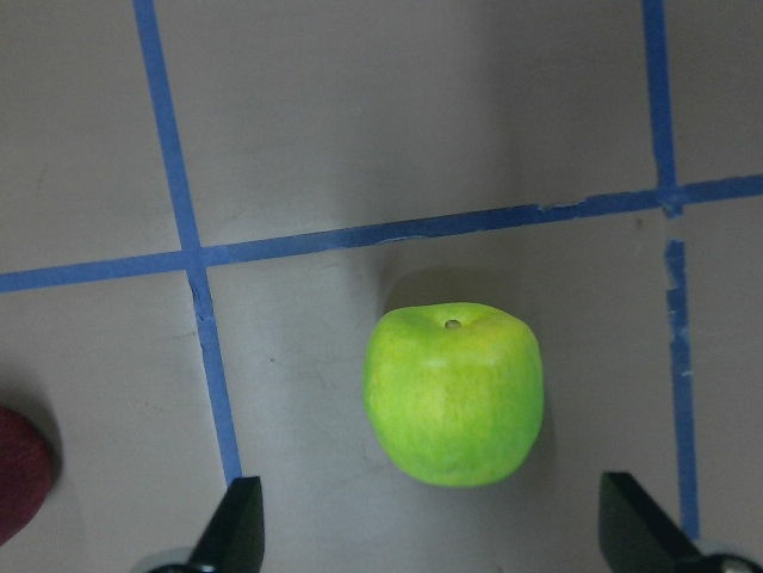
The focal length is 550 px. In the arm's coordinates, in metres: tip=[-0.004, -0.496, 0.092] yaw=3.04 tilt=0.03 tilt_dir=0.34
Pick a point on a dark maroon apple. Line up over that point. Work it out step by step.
Dark maroon apple: pixel (25, 454)
Spot straight below the gripper: (422, 420)
Error right in the image ≈ -0.201 m
Error up in the image ≈ -0.038 m
Image right, in the arm's axes = (cos(yaw), sin(yaw)) = (cos(3.04), sin(3.04)) = (-0.995, 0.101)
Image up, in the arm's axes = (-sin(yaw), cos(yaw)) = (-0.101, -0.995)
Move = error right × image right + error up × image up = -0.201 × (-0.995, 0.101) + (-0.038) × (-0.101, -0.995) = (0.204, 0.018) m
Goal = tip + move = (-0.004, -0.496) + (0.204, 0.018) = (0.200, -0.478) m
Length of the move = √(0.204² + 0.018²) = 0.205 m
Lined up to begin with (within 0.02 m)? 0.205 ≥ 0.02, so no
